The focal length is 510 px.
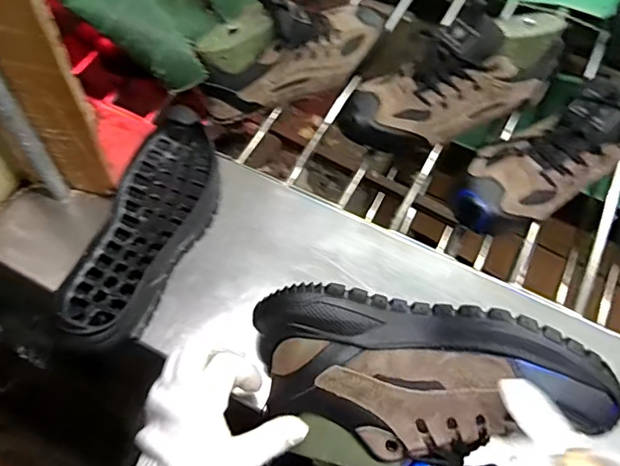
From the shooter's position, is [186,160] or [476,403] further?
[186,160]

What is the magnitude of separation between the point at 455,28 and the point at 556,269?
0.528m

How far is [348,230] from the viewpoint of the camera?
57.5 cm

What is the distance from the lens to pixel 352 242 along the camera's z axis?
0.567 metres

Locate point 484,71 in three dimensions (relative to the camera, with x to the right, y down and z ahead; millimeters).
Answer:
(197, -186, 624)

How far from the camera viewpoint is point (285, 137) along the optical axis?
92.1 cm

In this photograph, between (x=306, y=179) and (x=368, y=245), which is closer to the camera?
(x=368, y=245)

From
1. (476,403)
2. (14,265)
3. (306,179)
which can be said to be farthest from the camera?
(306,179)

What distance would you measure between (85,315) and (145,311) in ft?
0.186

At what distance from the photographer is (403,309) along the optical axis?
437 millimetres

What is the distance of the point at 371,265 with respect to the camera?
1.814ft

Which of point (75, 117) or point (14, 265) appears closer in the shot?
point (75, 117)

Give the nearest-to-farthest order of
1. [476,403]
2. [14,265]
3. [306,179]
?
1. [476,403]
2. [14,265]
3. [306,179]

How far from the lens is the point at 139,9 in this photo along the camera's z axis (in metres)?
0.565

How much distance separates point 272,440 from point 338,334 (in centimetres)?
9.9

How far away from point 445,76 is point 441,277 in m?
0.233

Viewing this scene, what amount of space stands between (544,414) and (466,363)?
0.201ft

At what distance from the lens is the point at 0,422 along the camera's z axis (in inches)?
40.16

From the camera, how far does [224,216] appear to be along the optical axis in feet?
1.872

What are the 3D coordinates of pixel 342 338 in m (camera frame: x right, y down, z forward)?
(0.024, 0.087, 0.421)

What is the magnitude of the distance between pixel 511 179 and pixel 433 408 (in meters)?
0.288

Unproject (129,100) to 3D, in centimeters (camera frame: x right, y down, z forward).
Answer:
(-35.0, -25.4, 94.6)

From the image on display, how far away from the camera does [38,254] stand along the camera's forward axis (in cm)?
55.2
